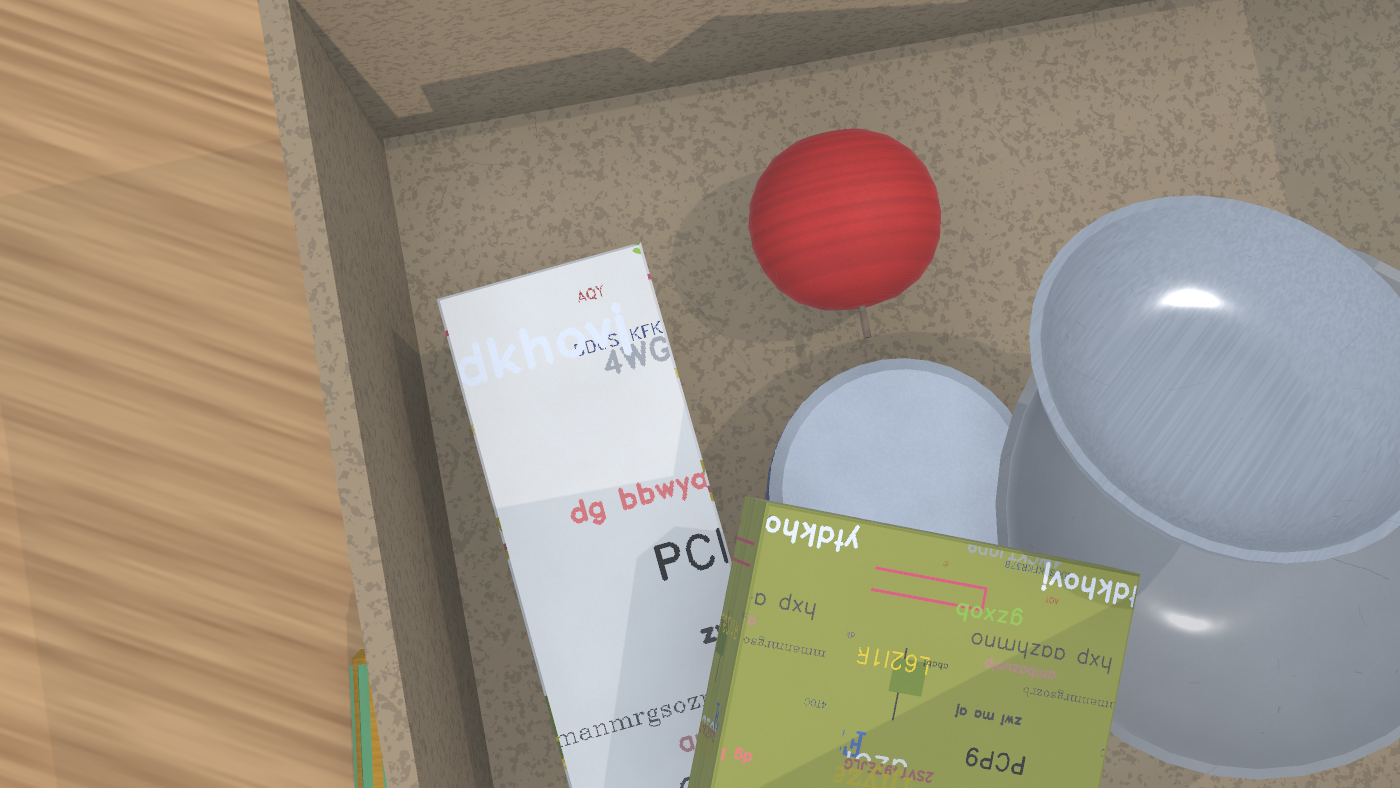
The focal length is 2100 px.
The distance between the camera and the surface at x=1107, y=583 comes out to 0.57 m.
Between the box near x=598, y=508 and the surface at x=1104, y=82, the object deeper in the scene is the surface at x=1104, y=82.
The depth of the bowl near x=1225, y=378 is 0.58 m.
